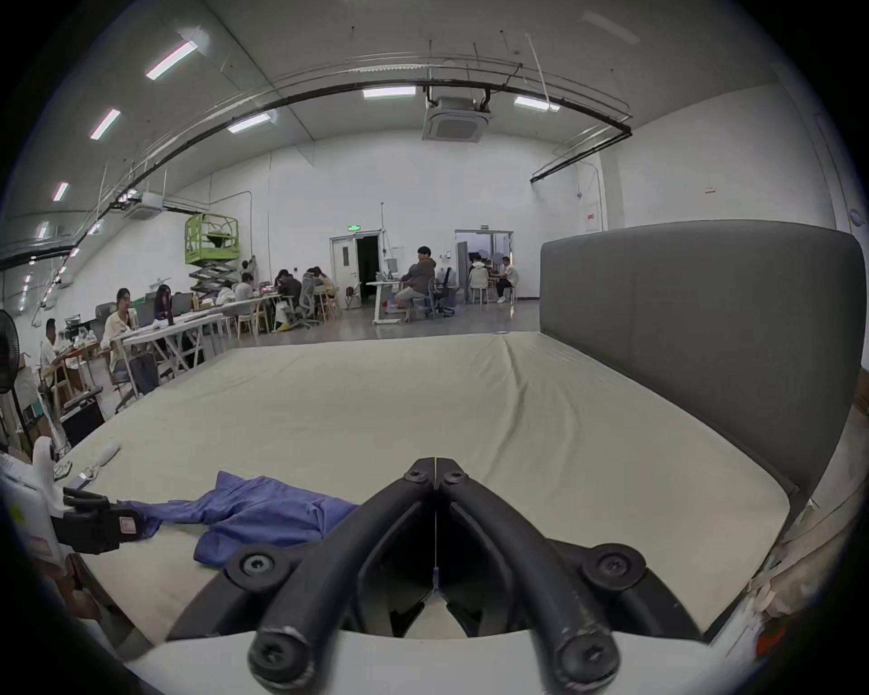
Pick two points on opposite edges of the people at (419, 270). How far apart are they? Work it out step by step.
True size ~ 109.8 cm
Edge pixels: (405, 305), (429, 248)
Apparent size = sqrt((429 - 405)**2 + (305 - 248)**2) = 62 px
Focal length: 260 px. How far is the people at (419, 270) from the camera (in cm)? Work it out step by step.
Distance = focal length * true size / apparent size = 260 * 109.8 / 62 = 460.5 cm
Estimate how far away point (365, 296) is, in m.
7.317
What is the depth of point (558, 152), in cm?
597.1
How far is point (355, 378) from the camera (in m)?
0.860
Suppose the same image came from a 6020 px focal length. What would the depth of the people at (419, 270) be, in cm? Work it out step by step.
Distance = focal length * true size / apparent size = 6020 * 109.8 / 62 = 10661.2 cm
